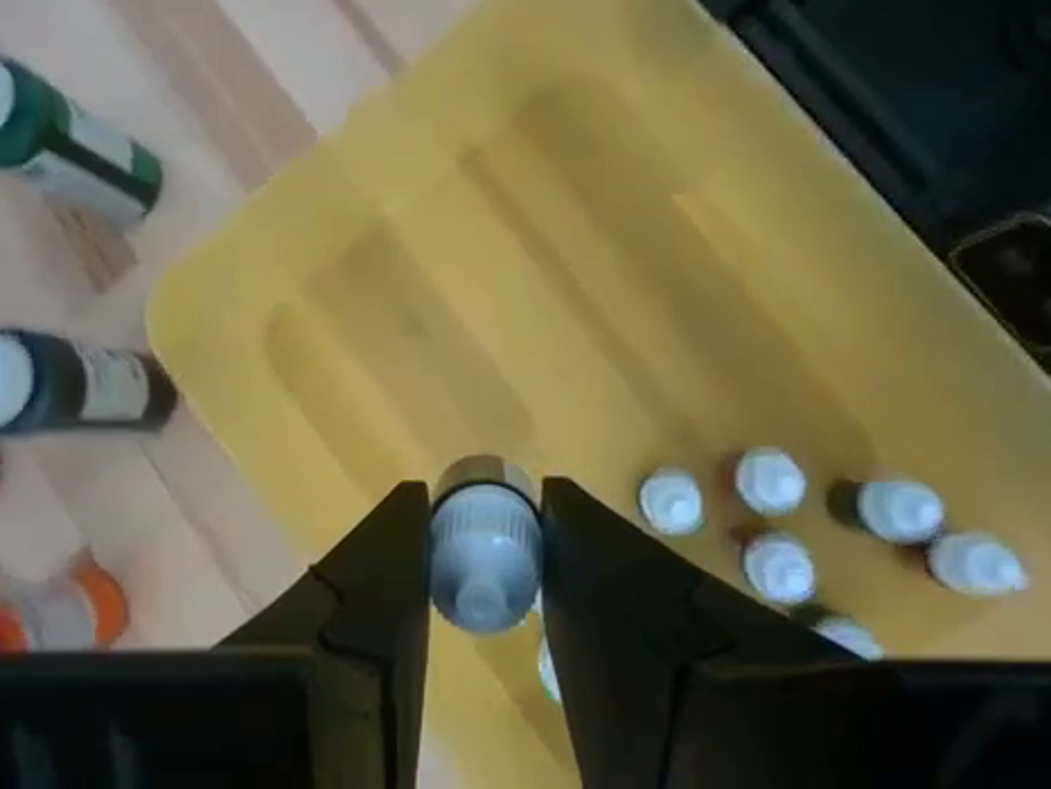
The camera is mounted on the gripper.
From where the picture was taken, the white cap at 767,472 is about 8.4 inches away.
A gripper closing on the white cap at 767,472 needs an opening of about 0.8 inches.
